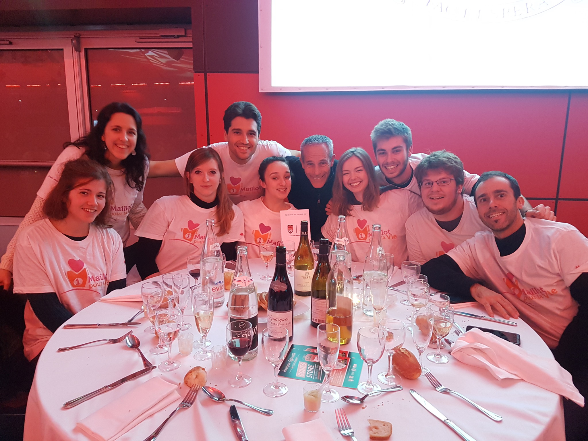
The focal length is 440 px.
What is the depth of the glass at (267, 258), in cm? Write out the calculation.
Edge pixels: (267, 240), (267, 280)
Physical size: about 18.1 cm
Apparent size = 280 - 240 = 40 px
Depth = focal length * physical size / apparent size = 440 * 18.1 / 40 = 199.1 cm
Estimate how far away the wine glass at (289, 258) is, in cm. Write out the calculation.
Edge pixels: (287, 240), (292, 276)
Physical size: about 16.9 cm
Apparent size = sqrt((292 - 287)^2 + (276 - 240)^2) = 36 px
Depth = focal length * physical size / apparent size = 440 * 16.9 / 36 = 206.6 cm
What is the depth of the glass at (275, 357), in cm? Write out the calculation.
Edge pixels: (274, 326), (274, 397)
Physical size: about 17.9 cm
Apparent size = 397 - 326 = 71 px
Depth = focal length * physical size / apparent size = 440 * 17.9 / 71 = 110.9 cm
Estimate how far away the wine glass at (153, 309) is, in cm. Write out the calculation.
Edge pixels: (155, 296), (158, 354)
Physical size: about 17.6 cm
Apparent size = sqrt((158 - 155)^2 + (354 - 296)^2) = 58 px
Depth = focal length * physical size / apparent size = 440 * 17.6 / 58 = 133.5 cm
